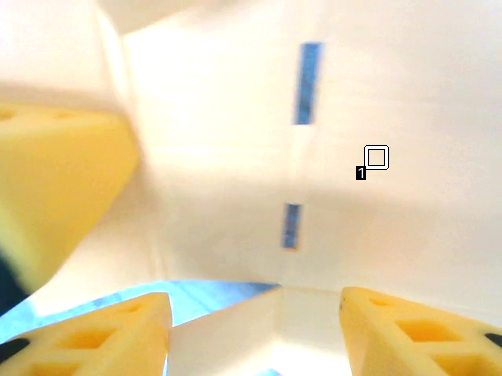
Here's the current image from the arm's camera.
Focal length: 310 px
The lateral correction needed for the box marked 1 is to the right.
